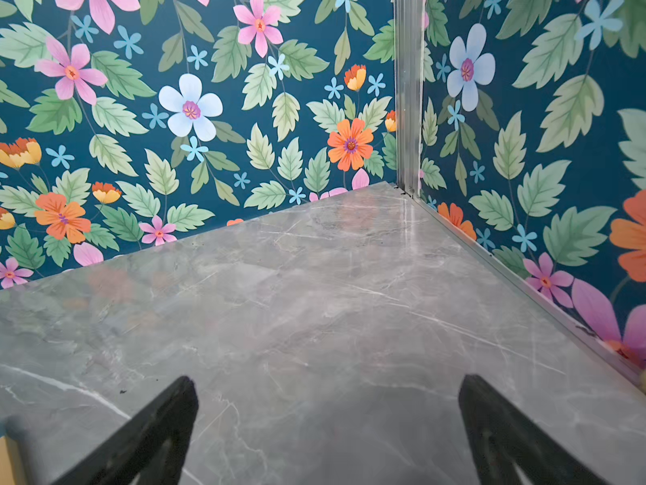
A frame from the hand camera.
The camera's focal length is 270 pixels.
- Point (228, 342) and point (201, 434): which is further from the camera? Use a full sentence.
- Of point (228, 342) and point (201, 434), the more remote from the camera is point (228, 342).
- How far is point (614, 216) from where the picture was taken? [millimetres] Use a full sentence.
- Point (614, 216) sits 239 millimeters from the camera.
- i need the depth for point (358, 136)
[millimetres] Use a full sentence.
- From the look of it, point (358, 136) is 492 millimeters from the camera.
- Along the viewing direction, how far away is point (275, 443)? [millimetres] Use a full sentence.
- Looking through the camera, point (275, 443) is about 198 millimeters away.
